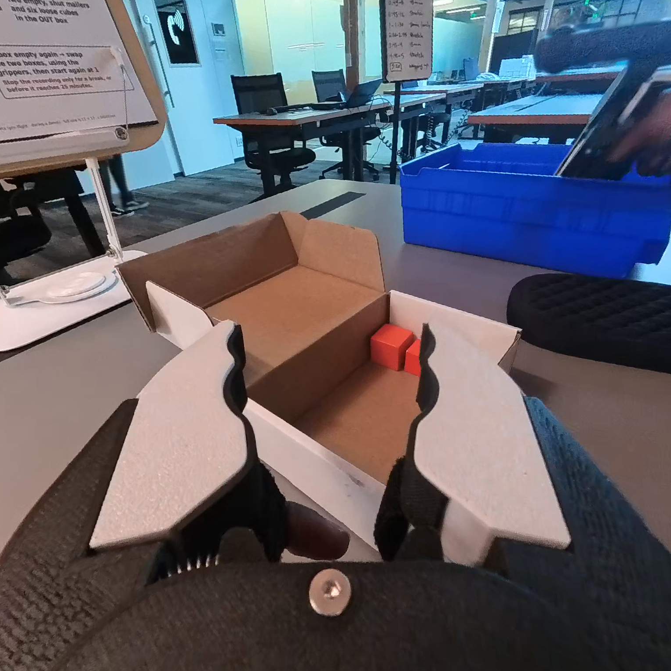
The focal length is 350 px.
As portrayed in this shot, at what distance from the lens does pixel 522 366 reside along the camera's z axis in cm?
28.7

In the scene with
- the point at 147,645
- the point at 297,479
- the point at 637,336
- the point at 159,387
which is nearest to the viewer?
the point at 147,645

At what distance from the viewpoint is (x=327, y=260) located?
1.032 ft

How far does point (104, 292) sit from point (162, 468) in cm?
44.6

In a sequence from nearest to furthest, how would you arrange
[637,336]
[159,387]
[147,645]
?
[147,645] → [159,387] → [637,336]

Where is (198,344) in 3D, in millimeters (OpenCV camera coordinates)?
(-43, 3, 110)

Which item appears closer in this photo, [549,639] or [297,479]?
[549,639]

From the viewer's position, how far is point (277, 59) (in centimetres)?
485.4

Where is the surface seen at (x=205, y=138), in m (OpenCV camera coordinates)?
(-1.785, -2.669, 4.932)

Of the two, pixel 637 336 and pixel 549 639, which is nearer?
pixel 549 639

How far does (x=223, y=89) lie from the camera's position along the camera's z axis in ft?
16.30

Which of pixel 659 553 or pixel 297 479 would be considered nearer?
pixel 659 553

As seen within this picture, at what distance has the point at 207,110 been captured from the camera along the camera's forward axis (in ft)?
15.95

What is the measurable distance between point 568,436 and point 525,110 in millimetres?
2074

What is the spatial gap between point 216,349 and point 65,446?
0.22 metres

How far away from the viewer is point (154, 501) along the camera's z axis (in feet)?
0.21

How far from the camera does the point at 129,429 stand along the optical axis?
0.260ft

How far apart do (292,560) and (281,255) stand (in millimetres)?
245

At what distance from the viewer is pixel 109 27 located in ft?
1.29

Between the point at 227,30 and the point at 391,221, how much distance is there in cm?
586.7

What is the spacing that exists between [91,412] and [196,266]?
0.453 feet

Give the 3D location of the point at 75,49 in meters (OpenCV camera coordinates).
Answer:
(-0.265, -0.289, 0.371)

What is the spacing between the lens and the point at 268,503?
7.50 inches
